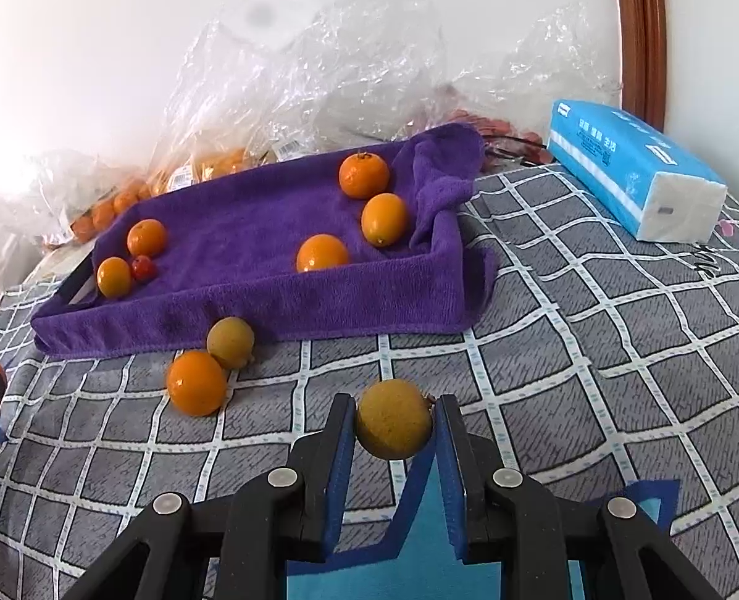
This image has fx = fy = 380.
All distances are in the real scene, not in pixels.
[INFO] line length the point at (717, 283) to the point at (233, 309): 0.289 m
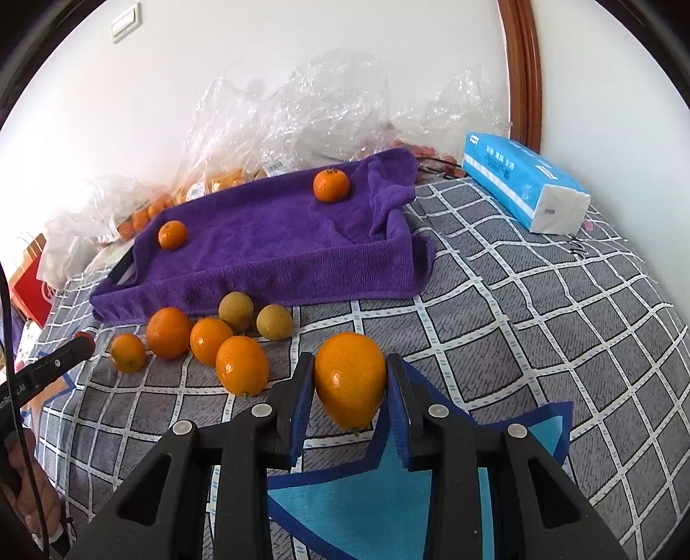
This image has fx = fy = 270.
[INFO] line length the point at (162, 427) to the point at (326, 146): 0.377 m
